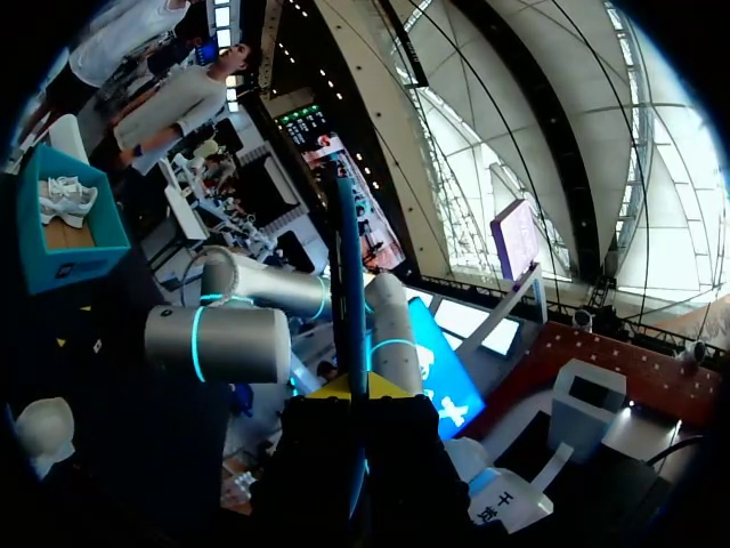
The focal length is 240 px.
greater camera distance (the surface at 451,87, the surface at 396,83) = The surface at 396,83
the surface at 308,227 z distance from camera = 727 cm
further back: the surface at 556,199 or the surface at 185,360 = The surface at 556,199
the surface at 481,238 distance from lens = 547 cm
